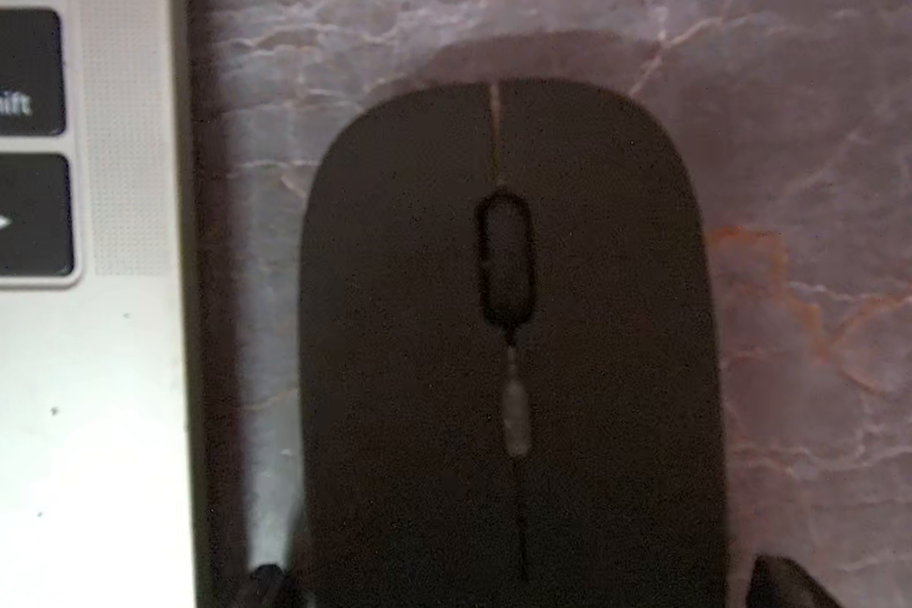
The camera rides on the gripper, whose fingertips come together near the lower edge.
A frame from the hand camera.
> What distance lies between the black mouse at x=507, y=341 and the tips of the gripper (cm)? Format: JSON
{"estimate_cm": 4.4}
